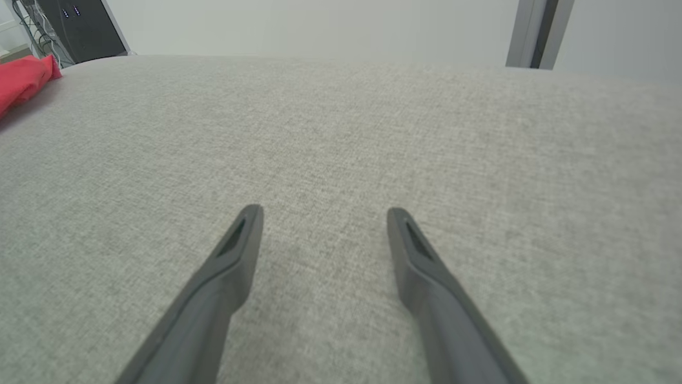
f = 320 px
which is nearer, point (407, 260) or the dark cabinet @ (78, 14) Pretty sure it's point (407, 260).
What's the z-distance of the wall post @ (531, 17) from the camera, in centimeters? Around 44.1 cm.
Point (256, 272) — depth, in centimeters? Estimated at 10.4 cm.
Estimate depth: point (64, 185). (in centimeters) Estimated at 15.9 cm.
Estimate the distance from the camera to point (84, 215). (in centimeters) Its depth is about 13.8 cm.
I'd like the distance from the camera to point (444, 281). (in centimeters) Point (444, 281) sits about 7.8 cm away.
Estimate the true distance between point (256, 272) and the wall post @ (531, 17). (in centimeters) I get 51.9 cm.
